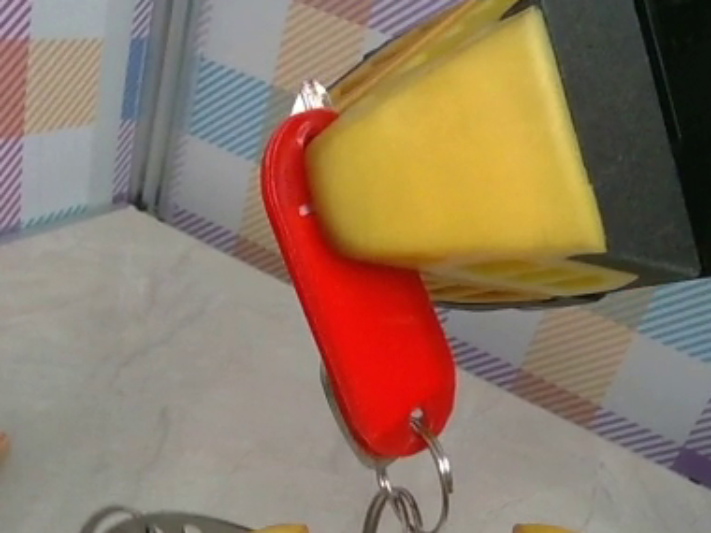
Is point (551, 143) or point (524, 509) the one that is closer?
point (551, 143)

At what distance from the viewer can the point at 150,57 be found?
80.4 centimetres

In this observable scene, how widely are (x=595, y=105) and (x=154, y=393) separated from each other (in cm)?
48.6

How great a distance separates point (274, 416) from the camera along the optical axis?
553 millimetres

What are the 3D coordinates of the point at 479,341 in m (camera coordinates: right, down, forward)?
(0.130, 0.078, 0.758)

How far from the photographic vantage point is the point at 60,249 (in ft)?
2.260

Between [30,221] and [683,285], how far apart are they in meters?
0.633

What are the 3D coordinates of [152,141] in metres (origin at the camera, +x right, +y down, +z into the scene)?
(-0.226, -0.140, 0.842)

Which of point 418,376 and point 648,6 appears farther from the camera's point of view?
point 648,6

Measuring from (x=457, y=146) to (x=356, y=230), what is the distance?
0.017 meters

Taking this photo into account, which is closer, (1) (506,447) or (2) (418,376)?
(2) (418,376)

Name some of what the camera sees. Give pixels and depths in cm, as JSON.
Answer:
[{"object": "red-headed key", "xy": [380, 324], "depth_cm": 9.7}]

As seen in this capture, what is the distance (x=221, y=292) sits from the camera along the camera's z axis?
0.698m

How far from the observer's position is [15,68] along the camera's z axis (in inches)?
26.22

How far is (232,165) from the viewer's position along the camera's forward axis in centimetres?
83.9

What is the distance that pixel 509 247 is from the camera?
3.75 inches

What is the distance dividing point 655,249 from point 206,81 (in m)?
0.769

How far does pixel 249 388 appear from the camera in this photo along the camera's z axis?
574 mm
